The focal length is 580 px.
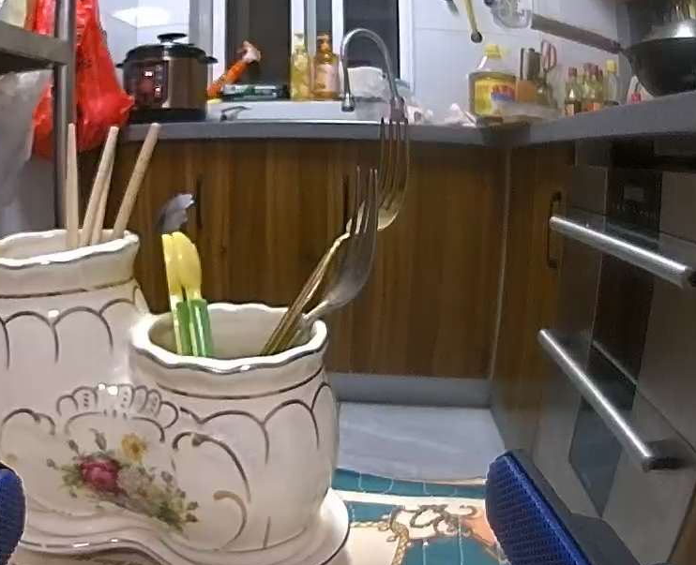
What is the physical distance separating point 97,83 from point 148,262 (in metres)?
0.542

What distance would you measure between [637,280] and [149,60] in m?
1.452

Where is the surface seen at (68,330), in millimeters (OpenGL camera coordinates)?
(-109, -18, -207)

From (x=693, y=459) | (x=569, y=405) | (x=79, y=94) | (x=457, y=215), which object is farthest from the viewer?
(x=457, y=215)

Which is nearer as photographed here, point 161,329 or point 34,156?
point 161,329

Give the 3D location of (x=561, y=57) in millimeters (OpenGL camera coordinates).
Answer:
(714, 725, -1696)

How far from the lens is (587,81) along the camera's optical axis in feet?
5.348

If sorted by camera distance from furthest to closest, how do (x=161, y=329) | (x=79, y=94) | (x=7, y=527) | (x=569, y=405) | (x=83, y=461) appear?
1. (x=79, y=94)
2. (x=569, y=405)
3. (x=161, y=329)
4. (x=83, y=461)
5. (x=7, y=527)

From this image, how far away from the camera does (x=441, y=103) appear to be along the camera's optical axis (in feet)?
6.508

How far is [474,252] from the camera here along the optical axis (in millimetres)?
1550

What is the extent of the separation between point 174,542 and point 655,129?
0.667 metres

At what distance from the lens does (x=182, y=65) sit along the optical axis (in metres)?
1.617

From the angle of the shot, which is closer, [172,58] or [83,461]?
[83,461]

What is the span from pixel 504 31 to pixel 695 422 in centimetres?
173.8

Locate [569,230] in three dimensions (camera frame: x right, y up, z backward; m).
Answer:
(0.367, 0.085, -0.902)

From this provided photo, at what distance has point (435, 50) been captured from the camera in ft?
6.462

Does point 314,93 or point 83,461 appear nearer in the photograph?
point 83,461

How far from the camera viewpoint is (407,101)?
6.375 feet

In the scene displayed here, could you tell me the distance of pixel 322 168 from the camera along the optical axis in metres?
1.518

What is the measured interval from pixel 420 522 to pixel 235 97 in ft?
6.564

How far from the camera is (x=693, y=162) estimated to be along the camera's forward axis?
614mm

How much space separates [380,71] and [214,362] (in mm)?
1978

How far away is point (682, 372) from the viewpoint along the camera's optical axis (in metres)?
0.586
